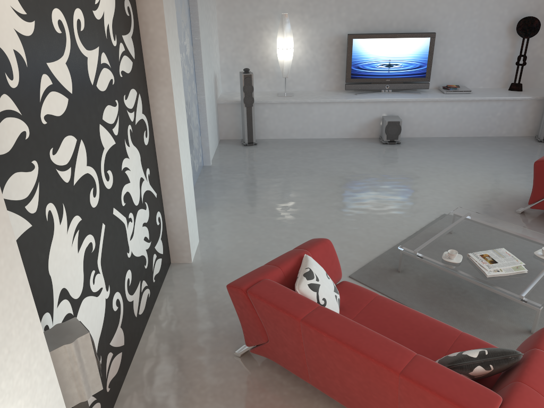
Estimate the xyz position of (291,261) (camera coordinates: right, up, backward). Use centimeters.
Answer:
(13, -38, -316)

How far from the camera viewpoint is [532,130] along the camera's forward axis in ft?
24.8

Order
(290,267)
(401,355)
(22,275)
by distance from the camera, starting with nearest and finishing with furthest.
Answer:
(22,275)
(401,355)
(290,267)

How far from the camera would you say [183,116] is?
4117 millimetres

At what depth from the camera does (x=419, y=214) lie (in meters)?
5.24

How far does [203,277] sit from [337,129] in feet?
13.9

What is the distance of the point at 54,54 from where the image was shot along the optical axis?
224 cm

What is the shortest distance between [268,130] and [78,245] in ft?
18.0

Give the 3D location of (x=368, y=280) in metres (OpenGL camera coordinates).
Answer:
(0.85, -0.67, -4.12)

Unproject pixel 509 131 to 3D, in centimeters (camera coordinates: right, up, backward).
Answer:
(382, 117, -759)

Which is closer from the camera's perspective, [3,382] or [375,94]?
[3,382]

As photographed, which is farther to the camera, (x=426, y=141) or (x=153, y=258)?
(x=426, y=141)

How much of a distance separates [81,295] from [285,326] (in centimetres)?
113

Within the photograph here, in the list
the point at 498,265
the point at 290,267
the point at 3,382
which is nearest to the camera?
the point at 3,382

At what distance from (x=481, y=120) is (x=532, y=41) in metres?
1.52

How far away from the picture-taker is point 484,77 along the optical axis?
7.81m

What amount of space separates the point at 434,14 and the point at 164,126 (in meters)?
5.47

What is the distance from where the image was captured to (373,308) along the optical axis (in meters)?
3.18

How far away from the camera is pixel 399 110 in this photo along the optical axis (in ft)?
24.6

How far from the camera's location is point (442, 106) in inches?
293

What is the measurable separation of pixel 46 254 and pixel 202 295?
6.47 ft

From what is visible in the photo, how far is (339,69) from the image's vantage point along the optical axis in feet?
25.6
